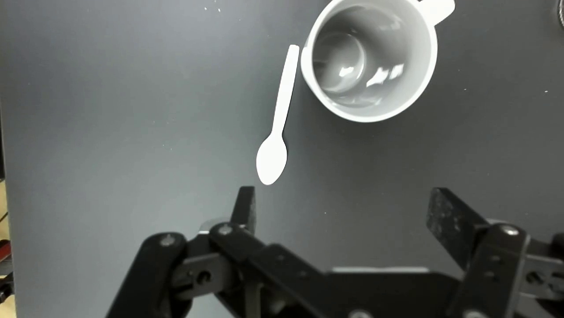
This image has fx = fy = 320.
(1) If you measured from the camera, would point (506,299) or point (473,121) be closer?
Solution: point (506,299)
(2) If you measured from the camera, would point (221,256) or point (334,163) be closer?
Solution: point (221,256)
(3) If you measured from the camera, would the spoon located at (280,115) or point (412,293) be closer?
Solution: point (412,293)
(4) If you measured from the camera, would point (365,149) or point (184,265) be closer?
Solution: point (184,265)
